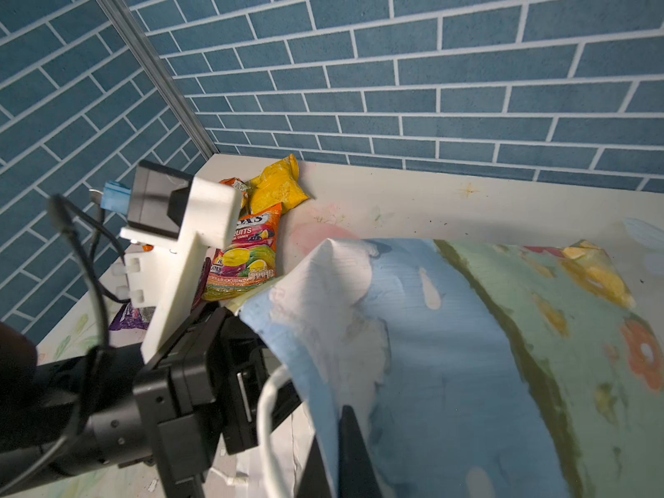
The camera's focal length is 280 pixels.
The spot at (x=648, y=106) is at a depth of 33 cm.
Of the two, the spot at (x=635, y=218) and the spot at (x=8, y=474), the one nearest the camera is the spot at (x=8, y=474).
The estimated depth of the spot at (x=655, y=50) from the camera is 30 cm.
Along the camera's viewing axis, the spot at (x=111, y=54) is 59 cm out.
The camera is separated from the spot at (x=230, y=165) by 71 cm.
The depth of the spot at (x=589, y=95) is 35 cm.
The segment joining the spot at (x=655, y=50) and the spot at (x=230, y=165) has a length of 72 cm.
